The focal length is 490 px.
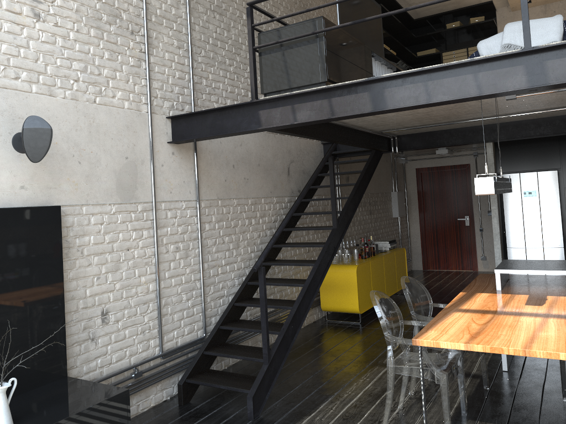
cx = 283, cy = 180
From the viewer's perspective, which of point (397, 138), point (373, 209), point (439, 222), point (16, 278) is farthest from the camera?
point (439, 222)

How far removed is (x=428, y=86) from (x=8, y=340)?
10.4 feet

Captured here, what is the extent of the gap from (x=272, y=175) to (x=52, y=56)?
3.03 m

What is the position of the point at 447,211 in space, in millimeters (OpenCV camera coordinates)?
(3507, 670, 10396)

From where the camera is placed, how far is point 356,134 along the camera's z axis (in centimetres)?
570

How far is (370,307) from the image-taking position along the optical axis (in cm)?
670

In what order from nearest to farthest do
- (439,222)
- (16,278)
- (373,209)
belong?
(16,278) → (373,209) → (439,222)

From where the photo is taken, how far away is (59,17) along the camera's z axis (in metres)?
3.61

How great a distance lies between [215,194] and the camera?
5.02 meters

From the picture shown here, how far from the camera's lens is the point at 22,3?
3.37 meters

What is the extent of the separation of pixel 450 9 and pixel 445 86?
292 inches

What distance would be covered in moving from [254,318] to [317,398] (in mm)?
1485

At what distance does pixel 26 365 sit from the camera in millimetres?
3109

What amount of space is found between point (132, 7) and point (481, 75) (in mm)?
2916

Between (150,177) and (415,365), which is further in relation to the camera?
(150,177)

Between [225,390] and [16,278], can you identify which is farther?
[225,390]

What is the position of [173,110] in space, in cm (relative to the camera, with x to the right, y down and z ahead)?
(-102, -65, 458)

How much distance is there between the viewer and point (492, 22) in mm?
9550

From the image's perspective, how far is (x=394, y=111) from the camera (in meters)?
3.51

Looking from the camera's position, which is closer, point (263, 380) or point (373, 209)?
point (263, 380)

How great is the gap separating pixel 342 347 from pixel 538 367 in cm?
194

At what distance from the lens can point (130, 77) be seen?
4161 mm

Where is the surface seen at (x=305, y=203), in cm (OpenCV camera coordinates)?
(28, 30, 622)
